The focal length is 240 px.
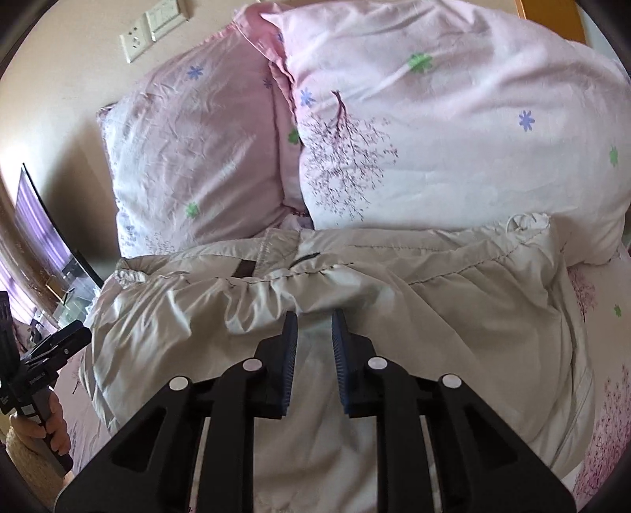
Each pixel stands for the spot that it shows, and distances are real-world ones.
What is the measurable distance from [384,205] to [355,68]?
0.463ft

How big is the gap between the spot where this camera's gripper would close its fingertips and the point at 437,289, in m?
0.102

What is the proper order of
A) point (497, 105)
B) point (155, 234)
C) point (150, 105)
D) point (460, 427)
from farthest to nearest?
point (155, 234) > point (150, 105) > point (497, 105) > point (460, 427)

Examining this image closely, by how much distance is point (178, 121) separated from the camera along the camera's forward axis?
0.259 m

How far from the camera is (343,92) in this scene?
0.203m

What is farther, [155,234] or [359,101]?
[155,234]

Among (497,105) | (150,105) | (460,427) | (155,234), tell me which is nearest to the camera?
(460,427)

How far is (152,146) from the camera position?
28.1 cm

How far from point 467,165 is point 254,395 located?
229 mm

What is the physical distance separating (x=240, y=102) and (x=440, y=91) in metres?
0.236

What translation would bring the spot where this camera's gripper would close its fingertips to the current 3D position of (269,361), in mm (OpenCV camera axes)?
(-18, 2, -44)

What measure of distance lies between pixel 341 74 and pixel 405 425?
0.861 ft

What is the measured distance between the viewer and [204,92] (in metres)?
0.241

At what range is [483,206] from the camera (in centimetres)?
18.7

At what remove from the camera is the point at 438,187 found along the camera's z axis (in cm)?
20.1

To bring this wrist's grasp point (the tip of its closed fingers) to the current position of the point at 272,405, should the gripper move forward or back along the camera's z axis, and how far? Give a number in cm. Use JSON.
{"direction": "back", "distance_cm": 6.2}

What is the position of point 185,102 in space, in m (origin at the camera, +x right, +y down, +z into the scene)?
(-0.174, -0.212, 0.247)

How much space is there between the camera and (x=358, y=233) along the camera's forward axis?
0.779 feet

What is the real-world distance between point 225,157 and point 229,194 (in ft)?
0.164

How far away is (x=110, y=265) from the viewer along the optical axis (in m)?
0.748

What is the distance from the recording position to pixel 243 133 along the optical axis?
0.905 ft

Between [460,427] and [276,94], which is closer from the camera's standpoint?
[460,427]

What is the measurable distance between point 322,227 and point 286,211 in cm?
6.9

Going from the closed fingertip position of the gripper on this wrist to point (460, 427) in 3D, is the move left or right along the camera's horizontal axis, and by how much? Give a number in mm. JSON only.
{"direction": "right", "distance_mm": 40}

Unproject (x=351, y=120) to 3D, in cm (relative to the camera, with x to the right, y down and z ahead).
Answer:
(3.7, -13.9, 21.6)

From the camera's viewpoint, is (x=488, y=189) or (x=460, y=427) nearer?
(x=460, y=427)

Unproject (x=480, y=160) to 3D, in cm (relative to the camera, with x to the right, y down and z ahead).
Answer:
(14.7, -8.8, 16.8)
